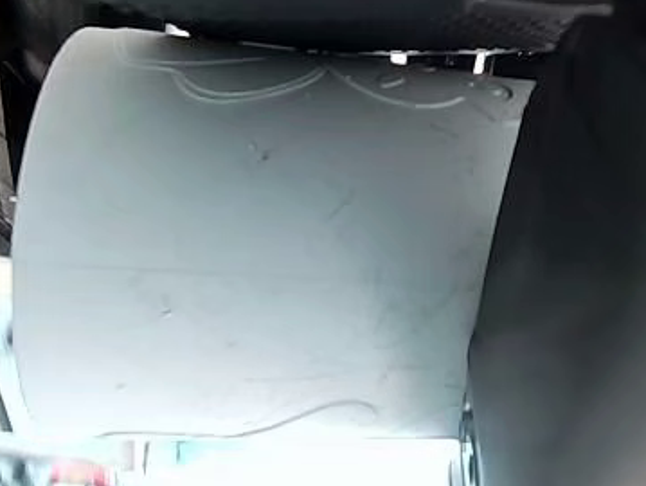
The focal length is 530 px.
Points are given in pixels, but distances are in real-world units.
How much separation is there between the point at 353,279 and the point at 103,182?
0.04 metres

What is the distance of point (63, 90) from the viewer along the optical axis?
7.9 centimetres

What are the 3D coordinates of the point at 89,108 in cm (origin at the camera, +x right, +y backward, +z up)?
(-3.2, -7.8, 1.9)

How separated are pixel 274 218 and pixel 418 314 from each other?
0.077 ft

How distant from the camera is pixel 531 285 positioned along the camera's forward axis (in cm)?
5.9

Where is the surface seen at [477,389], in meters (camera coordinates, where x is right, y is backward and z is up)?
(0.021, -0.071, -0.019)

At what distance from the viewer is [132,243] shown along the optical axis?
75 millimetres

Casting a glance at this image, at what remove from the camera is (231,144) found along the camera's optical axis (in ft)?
0.25

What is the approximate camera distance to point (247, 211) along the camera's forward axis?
0.243 feet

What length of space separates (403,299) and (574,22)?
40 mm

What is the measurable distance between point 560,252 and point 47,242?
0.06m

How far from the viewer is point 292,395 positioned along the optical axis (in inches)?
3.02

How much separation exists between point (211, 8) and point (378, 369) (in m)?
0.05

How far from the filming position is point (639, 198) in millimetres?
44

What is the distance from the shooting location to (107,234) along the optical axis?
0.07 meters

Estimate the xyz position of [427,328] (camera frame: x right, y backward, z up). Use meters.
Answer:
(0.014, -0.073, -0.012)

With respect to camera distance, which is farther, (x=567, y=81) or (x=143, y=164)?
(x=143, y=164)

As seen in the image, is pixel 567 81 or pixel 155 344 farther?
pixel 155 344

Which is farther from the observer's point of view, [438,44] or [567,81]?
[438,44]

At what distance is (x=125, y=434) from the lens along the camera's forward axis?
8.7cm
